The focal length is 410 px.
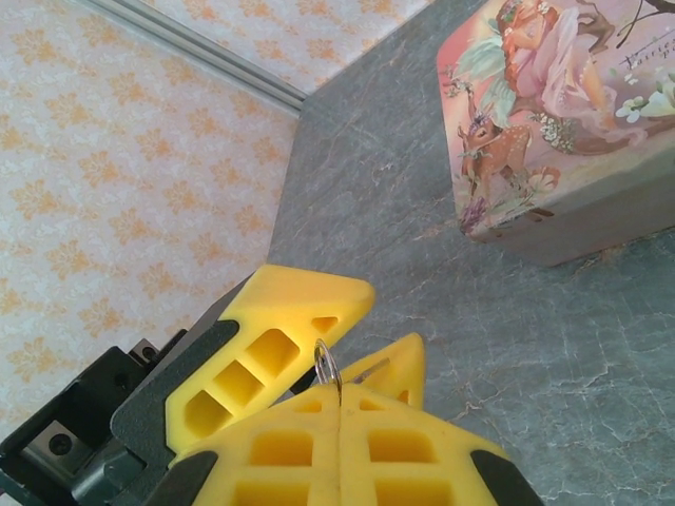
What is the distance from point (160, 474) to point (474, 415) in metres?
0.263

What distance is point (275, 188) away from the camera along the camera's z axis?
0.793 meters

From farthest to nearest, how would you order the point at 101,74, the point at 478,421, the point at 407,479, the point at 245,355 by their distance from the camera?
1. the point at 101,74
2. the point at 478,421
3. the point at 245,355
4. the point at 407,479

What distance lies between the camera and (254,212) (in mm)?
764

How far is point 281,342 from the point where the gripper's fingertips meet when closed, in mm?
27

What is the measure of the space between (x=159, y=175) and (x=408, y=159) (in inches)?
16.90

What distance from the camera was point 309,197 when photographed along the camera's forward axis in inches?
25.38

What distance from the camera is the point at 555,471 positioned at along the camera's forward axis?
254mm

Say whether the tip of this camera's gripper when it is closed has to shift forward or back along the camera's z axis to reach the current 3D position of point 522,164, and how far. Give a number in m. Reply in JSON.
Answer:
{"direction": "forward", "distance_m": 0.140}

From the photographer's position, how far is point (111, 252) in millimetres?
623

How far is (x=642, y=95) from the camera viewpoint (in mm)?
190

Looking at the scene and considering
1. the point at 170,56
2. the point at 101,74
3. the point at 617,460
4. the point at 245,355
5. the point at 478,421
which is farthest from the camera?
the point at 170,56

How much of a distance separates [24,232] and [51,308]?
0.111 meters

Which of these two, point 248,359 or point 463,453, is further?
point 248,359

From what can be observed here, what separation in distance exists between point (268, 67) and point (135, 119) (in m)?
0.252

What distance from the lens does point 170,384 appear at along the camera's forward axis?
101 mm

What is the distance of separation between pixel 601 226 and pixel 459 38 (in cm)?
17.5

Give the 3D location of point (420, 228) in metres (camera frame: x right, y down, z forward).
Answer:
(0.079, -0.022, 0.417)

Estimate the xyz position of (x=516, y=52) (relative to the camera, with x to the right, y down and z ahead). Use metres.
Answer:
(0.111, -0.126, 0.260)

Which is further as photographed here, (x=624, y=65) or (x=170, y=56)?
(x=170, y=56)

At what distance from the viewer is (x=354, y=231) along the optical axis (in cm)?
51.2

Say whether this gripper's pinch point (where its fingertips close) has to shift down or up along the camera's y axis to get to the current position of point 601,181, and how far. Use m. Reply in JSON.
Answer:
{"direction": "up", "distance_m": 0.068}

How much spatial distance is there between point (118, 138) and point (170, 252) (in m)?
0.195

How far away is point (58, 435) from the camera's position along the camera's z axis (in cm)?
11.6

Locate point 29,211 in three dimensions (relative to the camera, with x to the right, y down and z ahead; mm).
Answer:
(-436, -53, 570)

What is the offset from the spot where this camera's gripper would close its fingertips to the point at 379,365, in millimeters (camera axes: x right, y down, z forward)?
(11, 0, 30)

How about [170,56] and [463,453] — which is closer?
[463,453]
